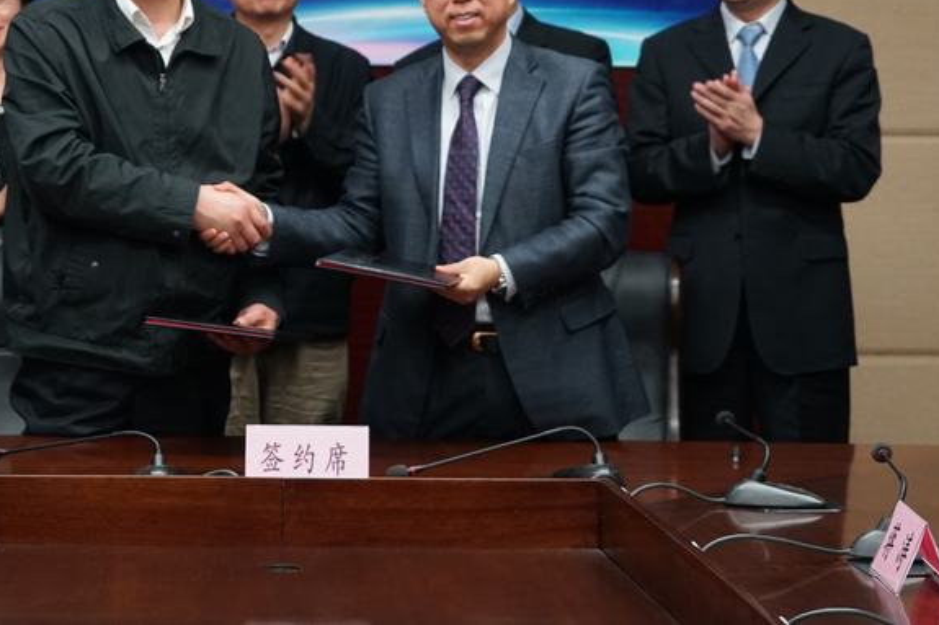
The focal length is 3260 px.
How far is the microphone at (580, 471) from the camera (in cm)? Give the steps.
Opposite edges: (389, 467), (623, 477)
Real span parallel to the image plane ≈ 34.6 cm
Span in pixels = sqrt((623 - 389)^2 + (477 - 467)^2) = 234 px
Distance = focal length * real span / span in pixels = 3260 * 34.6 / 234 = 482.0 cm
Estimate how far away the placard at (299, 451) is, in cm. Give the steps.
Opposite edges: (245, 450), (368, 452)
Real span parallel to the image plane ≈ 19.4 cm
Span in pixels = sqrt((368 - 245)^2 + (452 - 450)^2) = 123 px
Distance = focal length * real span / span in pixels = 3260 * 19.4 / 123 = 514.2 cm
